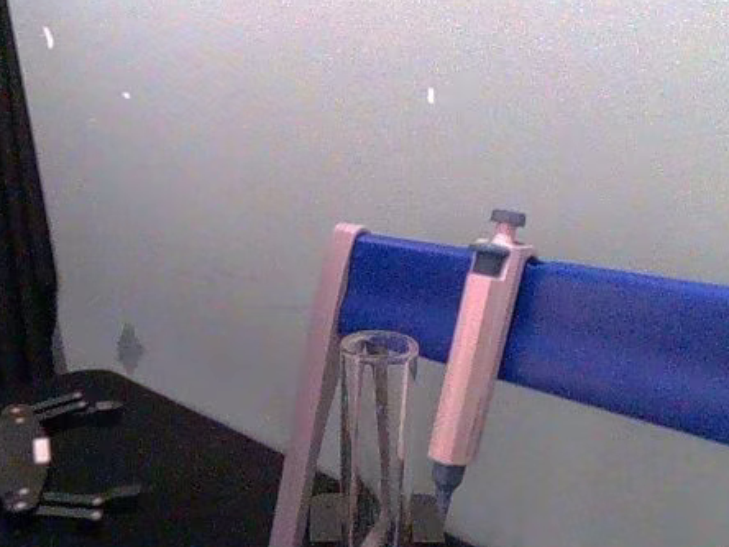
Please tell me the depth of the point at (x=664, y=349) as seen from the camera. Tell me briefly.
Around 0.300 m.
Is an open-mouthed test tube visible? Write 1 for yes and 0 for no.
1
